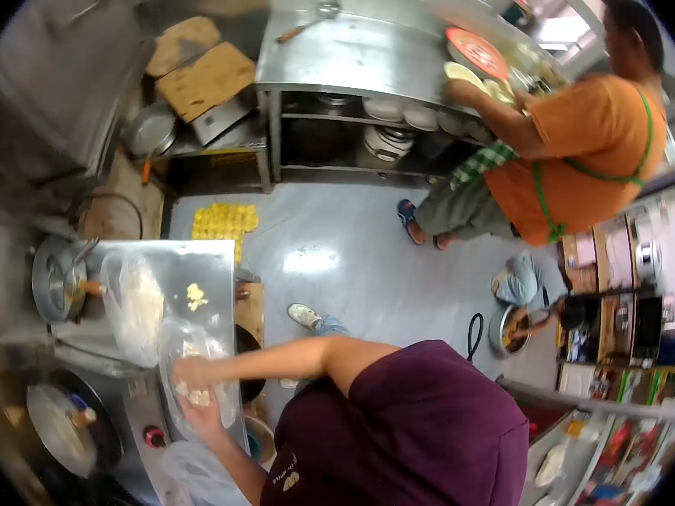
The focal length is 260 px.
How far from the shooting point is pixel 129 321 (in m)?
0.419

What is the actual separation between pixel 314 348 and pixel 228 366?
15.6cm

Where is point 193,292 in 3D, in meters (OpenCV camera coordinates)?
(-0.338, 0.093, 0.539)

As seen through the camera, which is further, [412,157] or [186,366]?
[412,157]

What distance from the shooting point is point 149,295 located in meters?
0.491

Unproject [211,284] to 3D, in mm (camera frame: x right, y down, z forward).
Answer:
(-297, 76, 559)

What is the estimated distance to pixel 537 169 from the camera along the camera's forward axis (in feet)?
1.615

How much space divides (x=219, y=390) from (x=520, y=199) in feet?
3.307

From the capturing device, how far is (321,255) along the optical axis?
141.3cm

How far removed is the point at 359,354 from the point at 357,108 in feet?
2.884

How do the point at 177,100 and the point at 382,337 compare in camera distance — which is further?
the point at 382,337

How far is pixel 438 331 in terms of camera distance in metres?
1.464

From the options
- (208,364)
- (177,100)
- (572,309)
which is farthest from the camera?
(572,309)

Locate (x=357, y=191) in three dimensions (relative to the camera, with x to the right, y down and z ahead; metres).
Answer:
(0.116, -0.366, 1.504)

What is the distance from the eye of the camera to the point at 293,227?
1.417 metres

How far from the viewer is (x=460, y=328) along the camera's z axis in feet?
4.923

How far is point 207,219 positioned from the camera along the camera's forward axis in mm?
1292

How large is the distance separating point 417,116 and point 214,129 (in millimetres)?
798

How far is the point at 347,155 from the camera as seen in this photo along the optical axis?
142.7 centimetres

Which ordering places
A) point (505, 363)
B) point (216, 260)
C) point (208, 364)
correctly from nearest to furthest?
point (208, 364) → point (216, 260) → point (505, 363)

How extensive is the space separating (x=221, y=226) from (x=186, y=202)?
286mm

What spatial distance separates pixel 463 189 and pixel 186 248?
895 millimetres
